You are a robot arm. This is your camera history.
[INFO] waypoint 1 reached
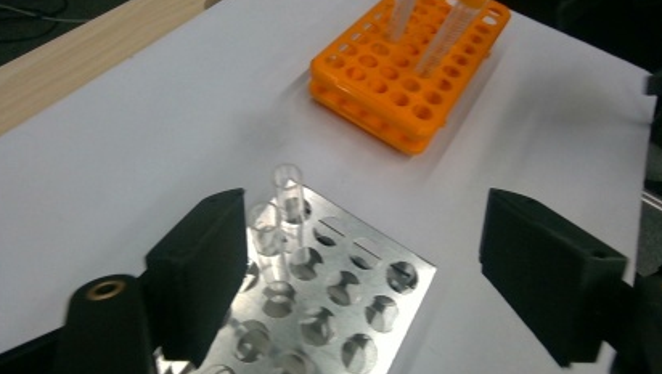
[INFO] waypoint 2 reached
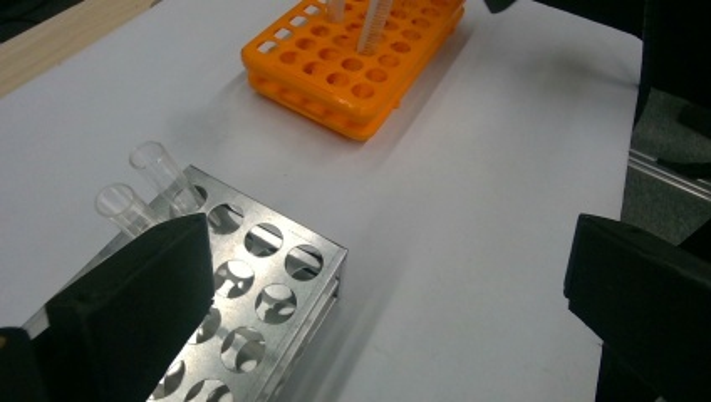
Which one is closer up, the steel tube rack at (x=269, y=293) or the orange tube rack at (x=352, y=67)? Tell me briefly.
the steel tube rack
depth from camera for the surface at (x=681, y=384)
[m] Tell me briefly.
Depth: 0.061 m.
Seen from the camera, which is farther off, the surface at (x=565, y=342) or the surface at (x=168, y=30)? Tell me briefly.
The surface at (x=168, y=30) is the farther one.
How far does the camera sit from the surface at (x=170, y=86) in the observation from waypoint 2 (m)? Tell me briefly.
Its depth is about 0.329 m.
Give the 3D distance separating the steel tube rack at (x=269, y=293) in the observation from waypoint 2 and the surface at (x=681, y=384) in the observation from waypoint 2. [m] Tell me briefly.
~0.141 m
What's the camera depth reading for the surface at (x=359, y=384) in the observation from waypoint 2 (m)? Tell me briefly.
Depth: 0.216 m.
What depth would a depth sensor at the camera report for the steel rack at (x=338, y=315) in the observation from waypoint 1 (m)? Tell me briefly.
0.174 m or so.
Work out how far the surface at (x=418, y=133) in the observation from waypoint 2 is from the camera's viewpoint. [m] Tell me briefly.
I'd say 0.326 m.
